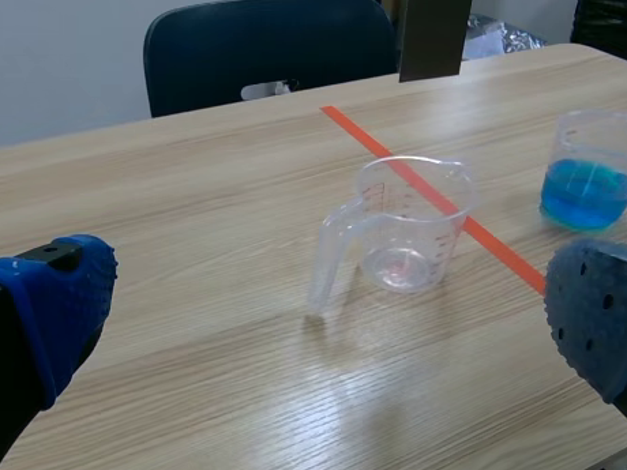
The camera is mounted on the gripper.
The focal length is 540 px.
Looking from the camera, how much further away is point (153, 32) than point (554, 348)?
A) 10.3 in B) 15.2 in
B)
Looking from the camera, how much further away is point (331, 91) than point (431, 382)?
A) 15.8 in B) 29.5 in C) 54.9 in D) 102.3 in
A)
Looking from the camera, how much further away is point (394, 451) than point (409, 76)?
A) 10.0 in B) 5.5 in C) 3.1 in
C)
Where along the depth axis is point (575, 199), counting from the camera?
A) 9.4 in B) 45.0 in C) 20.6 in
C)
